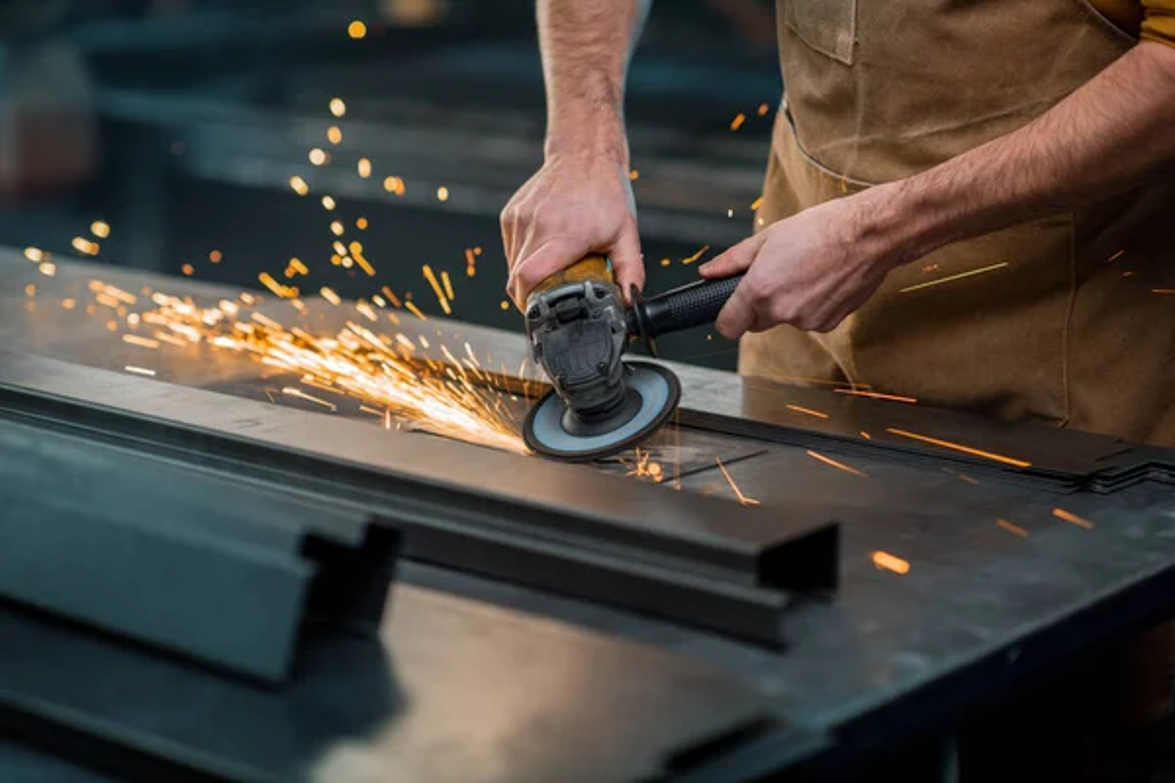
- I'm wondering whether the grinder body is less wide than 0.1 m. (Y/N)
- Y
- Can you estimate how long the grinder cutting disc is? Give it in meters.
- 0.12 m
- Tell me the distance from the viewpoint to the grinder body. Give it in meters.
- 1.93 m
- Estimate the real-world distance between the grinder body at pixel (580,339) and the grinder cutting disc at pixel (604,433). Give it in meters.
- 0.08 m
